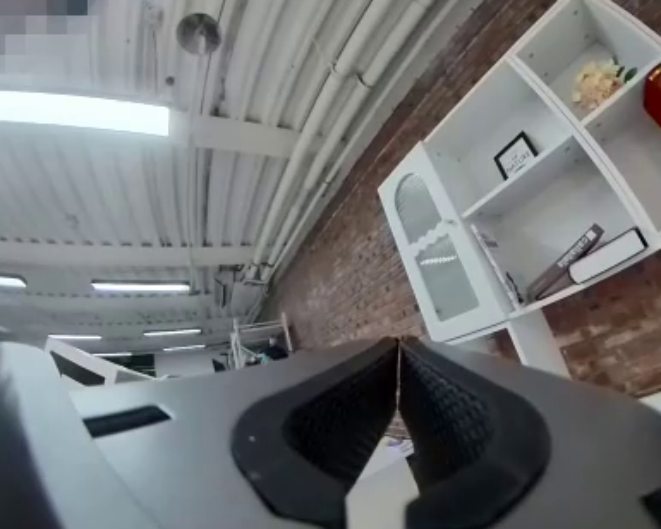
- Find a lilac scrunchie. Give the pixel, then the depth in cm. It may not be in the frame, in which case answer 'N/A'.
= N/A
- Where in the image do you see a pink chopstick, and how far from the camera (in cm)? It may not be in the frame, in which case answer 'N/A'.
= N/A
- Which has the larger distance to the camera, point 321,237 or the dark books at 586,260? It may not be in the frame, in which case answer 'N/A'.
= point 321,237
